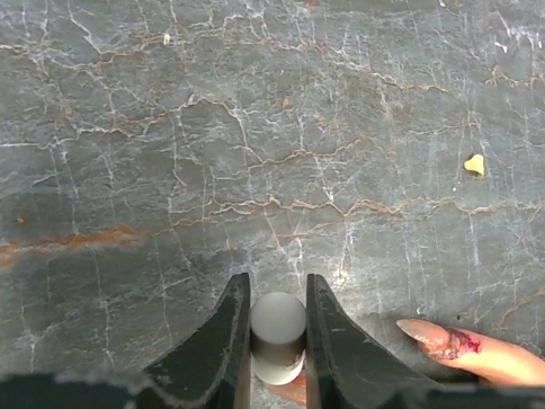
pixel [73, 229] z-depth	14.4 centimetres
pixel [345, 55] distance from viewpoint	19.6 centimetres
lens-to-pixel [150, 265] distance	15.5 centimetres
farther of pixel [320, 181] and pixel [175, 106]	pixel [320, 181]
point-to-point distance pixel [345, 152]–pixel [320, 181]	1.7 centimetres
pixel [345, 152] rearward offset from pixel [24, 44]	5.3 centimetres
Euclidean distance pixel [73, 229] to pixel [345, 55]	12.1 centimetres
